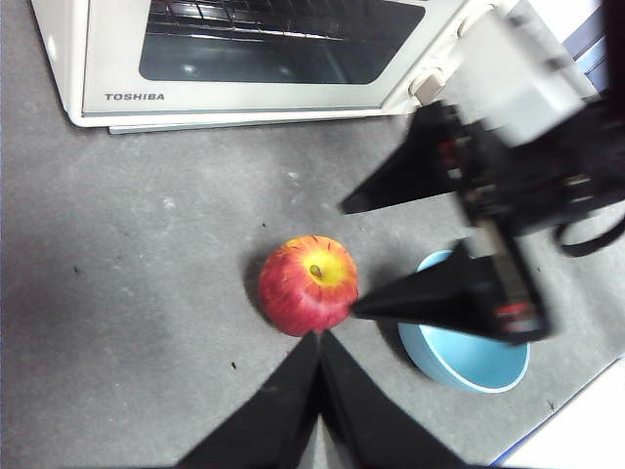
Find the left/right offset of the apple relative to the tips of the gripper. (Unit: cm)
left: 0.9

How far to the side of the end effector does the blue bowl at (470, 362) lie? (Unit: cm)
right: 13.1

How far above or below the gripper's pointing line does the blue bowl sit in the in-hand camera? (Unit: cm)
down: 17.1

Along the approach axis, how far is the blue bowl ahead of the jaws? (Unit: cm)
22.4

